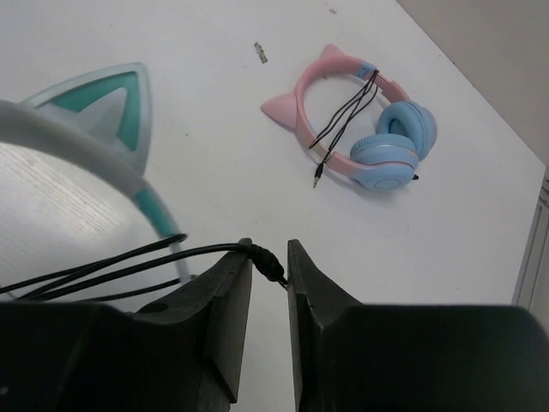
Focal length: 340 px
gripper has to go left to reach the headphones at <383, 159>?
no
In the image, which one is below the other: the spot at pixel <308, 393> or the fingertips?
the spot at pixel <308, 393>
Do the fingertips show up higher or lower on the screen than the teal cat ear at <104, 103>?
lower
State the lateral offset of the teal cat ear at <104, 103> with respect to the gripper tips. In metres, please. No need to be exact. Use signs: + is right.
-0.07
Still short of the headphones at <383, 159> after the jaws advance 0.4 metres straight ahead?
no
